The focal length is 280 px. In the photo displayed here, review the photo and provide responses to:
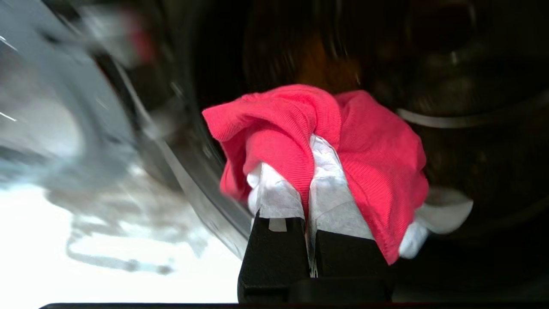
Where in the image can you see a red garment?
(369,141)

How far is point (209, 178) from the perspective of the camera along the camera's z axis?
1.618 feet
